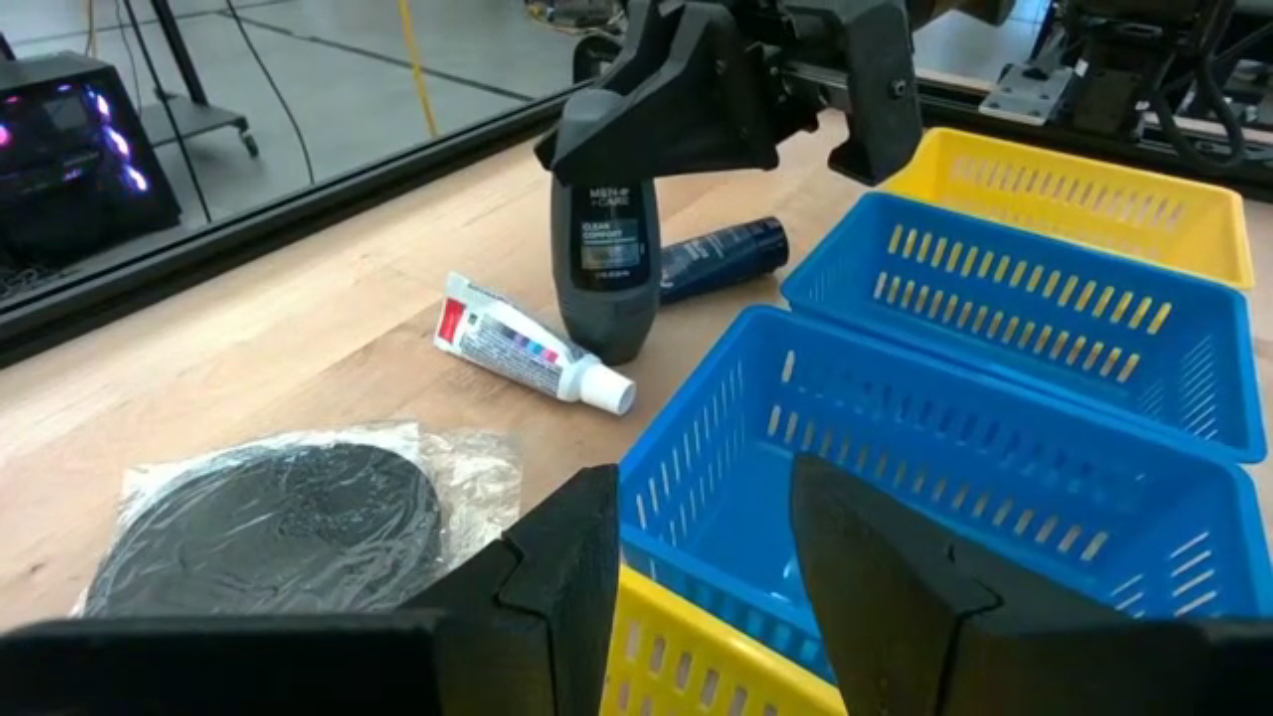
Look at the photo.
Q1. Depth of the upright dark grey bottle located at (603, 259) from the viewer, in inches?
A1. Roughly 10.3 in.

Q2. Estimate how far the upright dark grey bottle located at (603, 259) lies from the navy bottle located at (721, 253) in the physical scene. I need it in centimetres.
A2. About 9.4 cm apart.

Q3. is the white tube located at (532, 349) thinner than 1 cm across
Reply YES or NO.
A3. NO

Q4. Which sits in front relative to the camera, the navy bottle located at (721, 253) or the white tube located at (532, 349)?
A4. Looks like the white tube.

